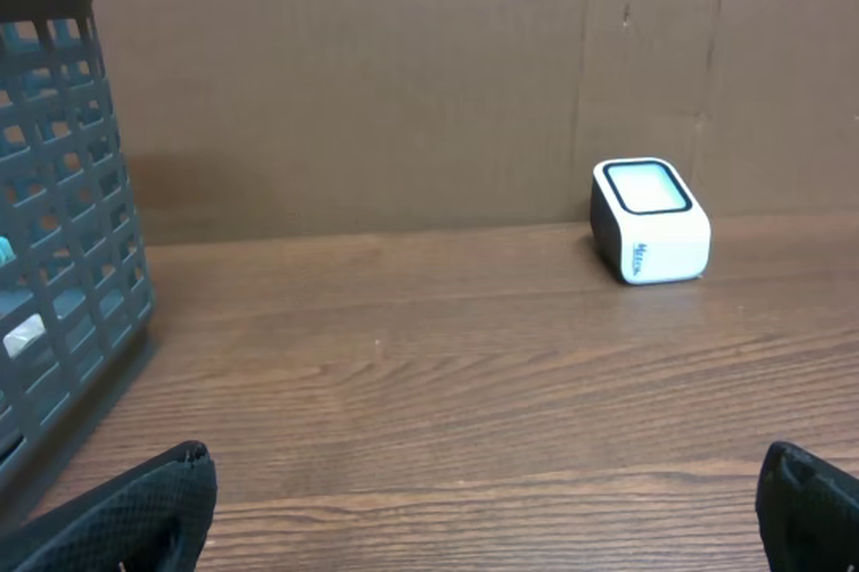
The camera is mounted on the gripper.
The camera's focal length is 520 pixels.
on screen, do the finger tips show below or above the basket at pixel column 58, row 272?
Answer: In the shot, the finger tips are below the basket at pixel column 58, row 272.
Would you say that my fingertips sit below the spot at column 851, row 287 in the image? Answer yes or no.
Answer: Yes.
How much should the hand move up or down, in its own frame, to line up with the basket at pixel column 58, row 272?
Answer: Move 0.051m down.
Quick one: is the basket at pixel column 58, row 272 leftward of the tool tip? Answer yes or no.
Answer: yes
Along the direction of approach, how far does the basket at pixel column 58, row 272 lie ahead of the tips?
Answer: 0.201m in the pointing direction.
